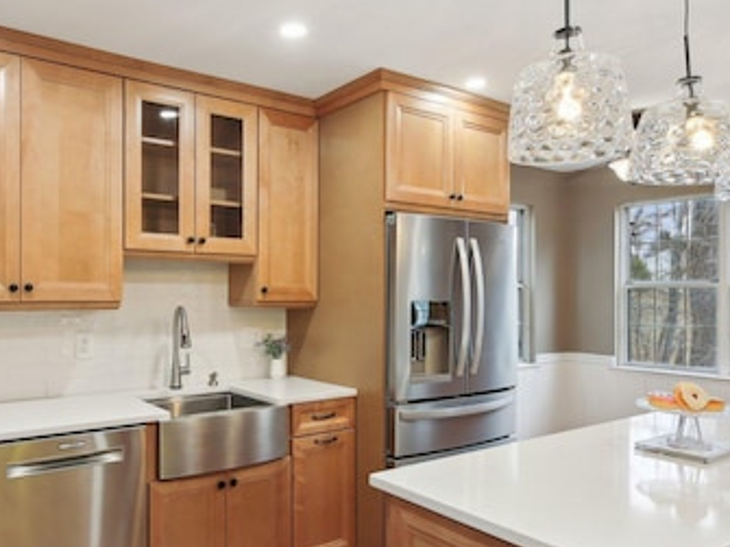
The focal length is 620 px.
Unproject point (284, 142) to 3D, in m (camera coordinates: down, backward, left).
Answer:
(-0.68, -3.35, 0.44)

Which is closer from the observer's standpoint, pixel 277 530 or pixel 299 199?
pixel 277 530

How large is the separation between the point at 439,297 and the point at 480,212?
2.09ft

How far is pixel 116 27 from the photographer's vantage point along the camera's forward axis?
253 centimetres

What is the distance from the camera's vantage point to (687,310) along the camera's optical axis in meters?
4.51

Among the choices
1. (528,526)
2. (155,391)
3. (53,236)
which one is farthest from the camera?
(155,391)

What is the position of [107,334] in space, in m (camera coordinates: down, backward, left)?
(0.31, -2.98, 1.27)

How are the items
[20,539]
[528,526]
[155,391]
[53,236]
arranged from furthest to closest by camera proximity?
[155,391]
[53,236]
[20,539]
[528,526]

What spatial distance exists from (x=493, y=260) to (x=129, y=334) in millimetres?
1928

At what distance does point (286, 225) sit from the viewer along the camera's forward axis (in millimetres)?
3320

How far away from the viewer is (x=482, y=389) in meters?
3.32

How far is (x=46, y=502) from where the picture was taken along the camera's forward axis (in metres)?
2.15

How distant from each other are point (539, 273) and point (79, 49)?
3554mm

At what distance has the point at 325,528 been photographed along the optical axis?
2.96 m

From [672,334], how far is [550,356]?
0.85m

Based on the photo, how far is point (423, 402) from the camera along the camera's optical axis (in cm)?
307

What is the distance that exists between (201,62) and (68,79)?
586mm

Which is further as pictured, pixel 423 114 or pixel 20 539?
pixel 423 114

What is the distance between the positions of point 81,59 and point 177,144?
534 millimetres

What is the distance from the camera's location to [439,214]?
3.32m

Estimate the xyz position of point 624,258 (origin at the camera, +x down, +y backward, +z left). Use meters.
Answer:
(-0.09, -4.85, -1.93)

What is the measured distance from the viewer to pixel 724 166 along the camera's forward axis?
213 cm

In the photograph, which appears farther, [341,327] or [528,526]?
[341,327]
